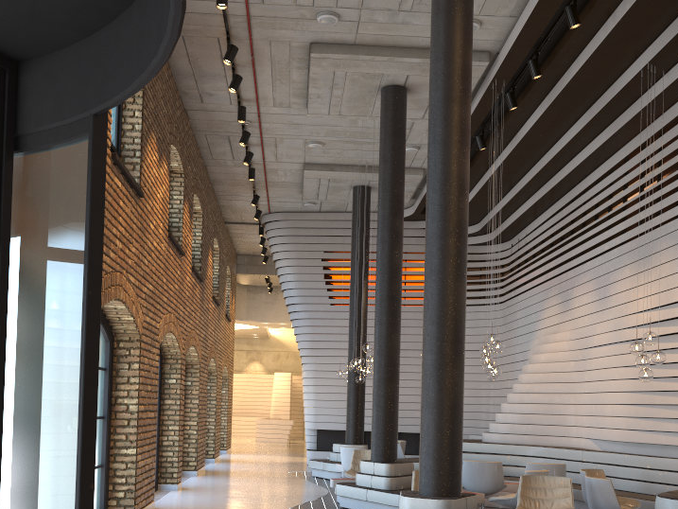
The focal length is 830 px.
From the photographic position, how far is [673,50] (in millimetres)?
9910

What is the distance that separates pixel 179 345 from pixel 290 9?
5617 mm

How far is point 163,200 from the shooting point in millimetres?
11691

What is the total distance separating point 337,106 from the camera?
1312 centimetres

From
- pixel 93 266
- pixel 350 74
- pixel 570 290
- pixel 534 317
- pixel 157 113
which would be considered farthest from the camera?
pixel 534 317

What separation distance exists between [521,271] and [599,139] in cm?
582

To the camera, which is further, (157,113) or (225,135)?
(225,135)

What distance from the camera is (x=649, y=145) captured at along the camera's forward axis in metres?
12.0

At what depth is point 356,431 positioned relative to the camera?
16585mm

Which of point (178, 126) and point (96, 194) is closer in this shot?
point (96, 194)

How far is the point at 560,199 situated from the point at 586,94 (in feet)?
13.9

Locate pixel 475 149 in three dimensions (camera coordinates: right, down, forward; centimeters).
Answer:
(241, -182, 1525)

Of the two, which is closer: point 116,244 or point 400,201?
point 116,244

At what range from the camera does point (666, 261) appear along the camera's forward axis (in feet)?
35.3

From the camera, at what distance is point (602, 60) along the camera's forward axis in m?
10.6

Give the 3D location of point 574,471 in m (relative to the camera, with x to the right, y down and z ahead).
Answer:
(3.66, 3.34, 12.61)

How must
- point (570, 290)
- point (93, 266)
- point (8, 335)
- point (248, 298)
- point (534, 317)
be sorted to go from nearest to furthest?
1. point (93, 266)
2. point (8, 335)
3. point (570, 290)
4. point (534, 317)
5. point (248, 298)

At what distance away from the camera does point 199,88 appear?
1295 centimetres

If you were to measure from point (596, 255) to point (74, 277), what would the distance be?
37.8ft

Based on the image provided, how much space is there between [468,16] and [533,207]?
9.12 meters

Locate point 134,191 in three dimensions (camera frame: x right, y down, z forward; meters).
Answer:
(-2.31, -0.70, 9.62)

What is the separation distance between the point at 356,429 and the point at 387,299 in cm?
569

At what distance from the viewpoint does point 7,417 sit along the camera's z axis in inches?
122
